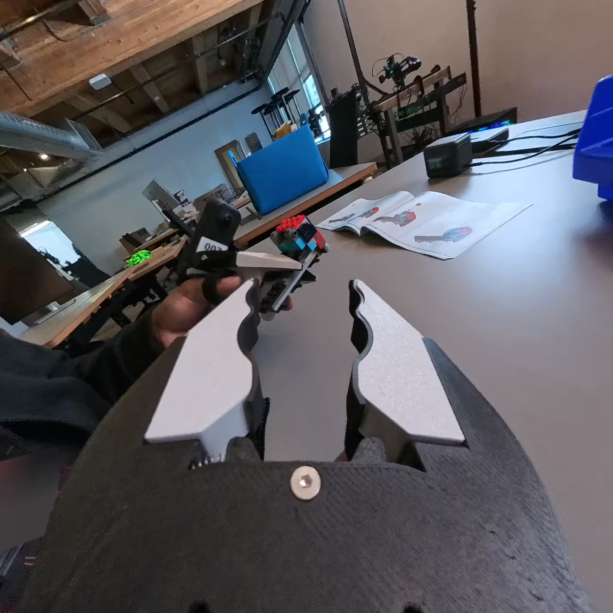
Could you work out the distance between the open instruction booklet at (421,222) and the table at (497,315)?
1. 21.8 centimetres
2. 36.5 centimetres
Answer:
1.
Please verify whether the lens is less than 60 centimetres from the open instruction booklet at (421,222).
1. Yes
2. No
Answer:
1.
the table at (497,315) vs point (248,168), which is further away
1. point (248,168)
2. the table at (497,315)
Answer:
1.
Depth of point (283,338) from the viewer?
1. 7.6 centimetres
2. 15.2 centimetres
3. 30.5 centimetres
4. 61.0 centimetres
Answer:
3.
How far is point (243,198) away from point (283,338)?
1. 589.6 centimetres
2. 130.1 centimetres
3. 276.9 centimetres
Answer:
3.
